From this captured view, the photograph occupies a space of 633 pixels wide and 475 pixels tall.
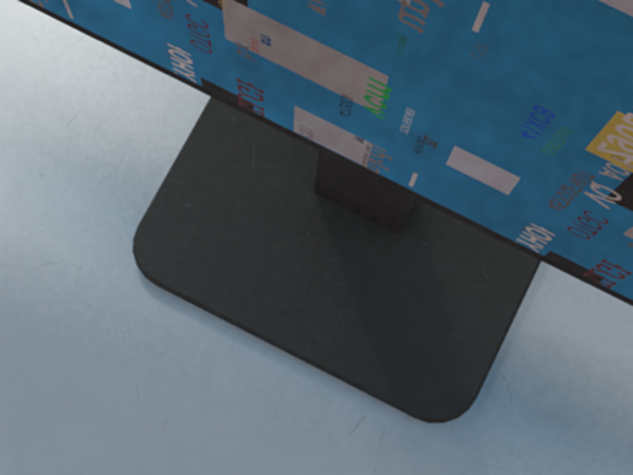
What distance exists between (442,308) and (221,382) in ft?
0.44

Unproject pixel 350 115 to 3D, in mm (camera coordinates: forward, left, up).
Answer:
(502, -15, 53)

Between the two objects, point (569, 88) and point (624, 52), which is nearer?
point (624, 52)

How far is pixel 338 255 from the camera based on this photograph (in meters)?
0.68

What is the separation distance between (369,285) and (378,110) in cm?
21.0

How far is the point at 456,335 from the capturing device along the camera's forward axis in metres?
0.67

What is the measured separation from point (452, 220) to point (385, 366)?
96 mm

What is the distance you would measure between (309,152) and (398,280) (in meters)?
0.09

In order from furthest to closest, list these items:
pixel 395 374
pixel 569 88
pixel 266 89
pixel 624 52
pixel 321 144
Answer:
1. pixel 395 374
2. pixel 321 144
3. pixel 266 89
4. pixel 569 88
5. pixel 624 52

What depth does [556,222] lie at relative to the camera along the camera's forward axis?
501 mm

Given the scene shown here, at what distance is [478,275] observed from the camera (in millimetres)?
678

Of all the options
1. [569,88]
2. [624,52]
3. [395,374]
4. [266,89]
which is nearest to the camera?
[624,52]

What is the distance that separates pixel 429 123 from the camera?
46.6cm

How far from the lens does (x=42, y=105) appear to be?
70.3 centimetres

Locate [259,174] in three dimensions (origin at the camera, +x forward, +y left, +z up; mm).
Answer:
(687, 34, 37)

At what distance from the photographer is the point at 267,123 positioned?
1.874ft

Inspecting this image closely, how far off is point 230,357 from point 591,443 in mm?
213

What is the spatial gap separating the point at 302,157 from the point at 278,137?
19 millimetres

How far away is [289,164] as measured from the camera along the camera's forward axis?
68.9 cm

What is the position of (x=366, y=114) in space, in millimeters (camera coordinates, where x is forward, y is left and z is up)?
(491, -21, 52)

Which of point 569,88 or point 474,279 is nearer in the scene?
point 569,88

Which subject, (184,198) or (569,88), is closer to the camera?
(569,88)

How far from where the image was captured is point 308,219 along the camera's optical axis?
68.2cm
